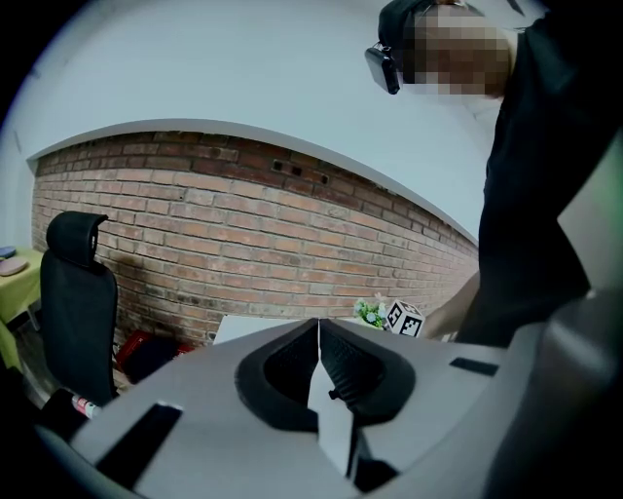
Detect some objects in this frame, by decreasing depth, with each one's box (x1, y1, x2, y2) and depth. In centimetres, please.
1. green potted plant: [354, 293, 386, 329]; 55.1 cm
2. black and white marker cube: [387, 300, 424, 336]; 29.4 cm

